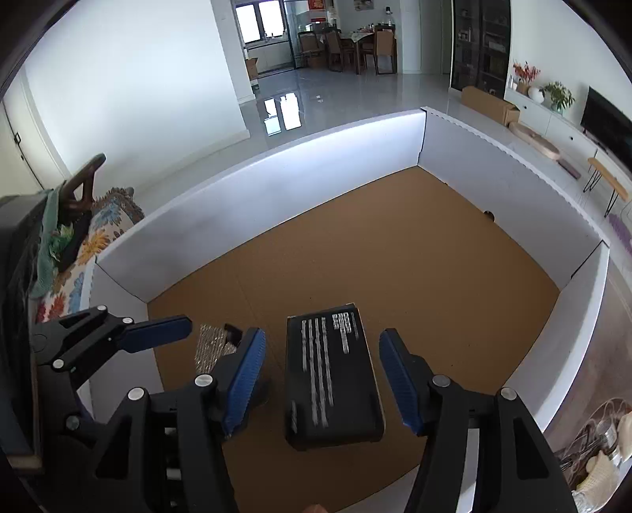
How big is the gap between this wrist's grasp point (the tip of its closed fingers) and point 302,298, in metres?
0.094

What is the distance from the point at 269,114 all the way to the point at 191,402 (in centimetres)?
248.2

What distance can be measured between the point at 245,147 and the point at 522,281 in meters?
1.783

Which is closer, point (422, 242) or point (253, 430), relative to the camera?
point (253, 430)

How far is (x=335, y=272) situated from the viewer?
9.16 inches

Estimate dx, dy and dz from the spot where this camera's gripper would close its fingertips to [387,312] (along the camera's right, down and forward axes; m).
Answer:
(0.057, 0.000, 0.074)

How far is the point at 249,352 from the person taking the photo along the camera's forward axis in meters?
0.090

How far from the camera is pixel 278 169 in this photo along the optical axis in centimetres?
21.0

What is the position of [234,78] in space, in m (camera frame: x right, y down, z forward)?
(-1.016, -2.281, 2.070)

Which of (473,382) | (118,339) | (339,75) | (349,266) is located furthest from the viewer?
(339,75)

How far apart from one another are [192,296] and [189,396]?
0.200m

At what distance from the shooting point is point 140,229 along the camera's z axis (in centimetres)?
17.6

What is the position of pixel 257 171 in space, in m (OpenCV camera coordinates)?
(-0.057, -0.090, 0.201)

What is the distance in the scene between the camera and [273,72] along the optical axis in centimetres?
346.8

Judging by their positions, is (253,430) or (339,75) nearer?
(253,430)

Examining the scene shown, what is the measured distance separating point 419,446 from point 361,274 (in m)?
0.163

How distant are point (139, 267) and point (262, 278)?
0.134 metres

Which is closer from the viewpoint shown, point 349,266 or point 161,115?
point 349,266

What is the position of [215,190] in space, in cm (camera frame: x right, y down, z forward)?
(-9.3, -7.1, 19.3)

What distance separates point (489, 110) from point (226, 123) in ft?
8.133

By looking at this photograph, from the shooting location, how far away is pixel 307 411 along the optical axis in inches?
3.64

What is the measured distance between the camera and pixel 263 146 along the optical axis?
152.3 cm

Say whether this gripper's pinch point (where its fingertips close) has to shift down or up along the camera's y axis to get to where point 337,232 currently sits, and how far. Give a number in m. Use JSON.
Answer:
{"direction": "up", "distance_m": 0.078}

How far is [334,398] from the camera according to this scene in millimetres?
97

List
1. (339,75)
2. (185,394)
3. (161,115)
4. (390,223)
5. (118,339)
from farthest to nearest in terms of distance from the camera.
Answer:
(339,75)
(161,115)
(390,223)
(118,339)
(185,394)

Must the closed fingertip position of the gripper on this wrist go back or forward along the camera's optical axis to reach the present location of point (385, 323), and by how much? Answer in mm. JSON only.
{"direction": "forward", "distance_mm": 69}

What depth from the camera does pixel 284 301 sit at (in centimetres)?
22.1
